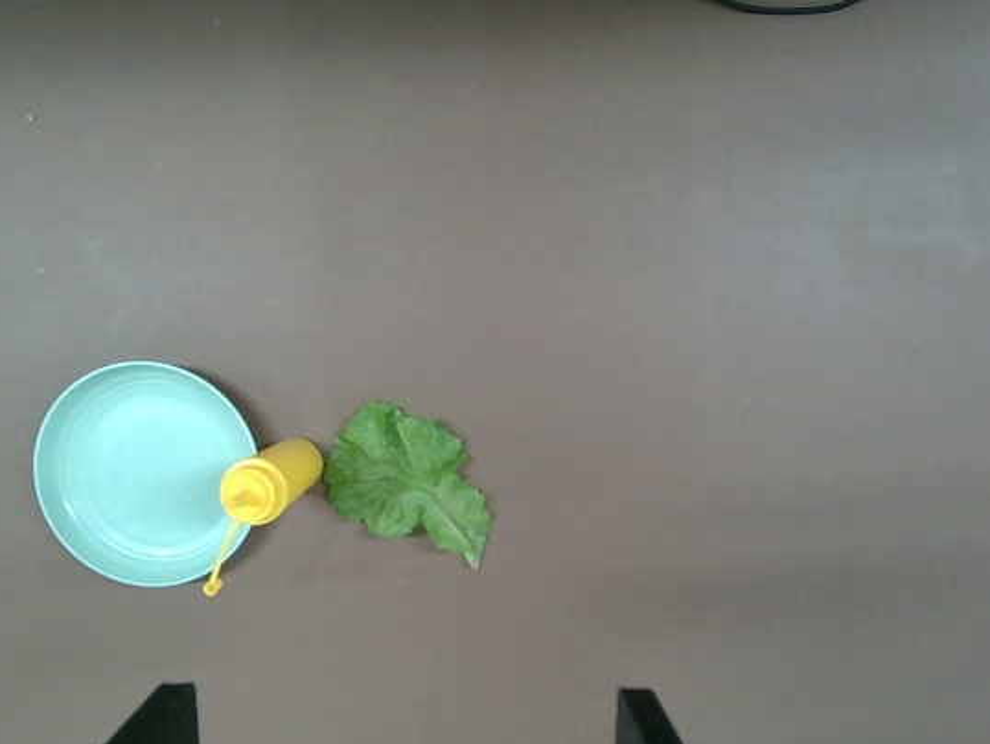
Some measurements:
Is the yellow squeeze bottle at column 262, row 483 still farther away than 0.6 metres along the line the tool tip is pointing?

No

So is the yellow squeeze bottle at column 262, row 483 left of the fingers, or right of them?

Left

